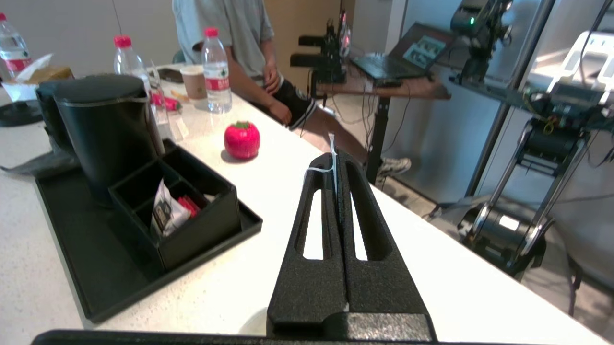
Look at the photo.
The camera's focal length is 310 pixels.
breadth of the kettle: 4.7 inches
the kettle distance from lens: 17.0 inches
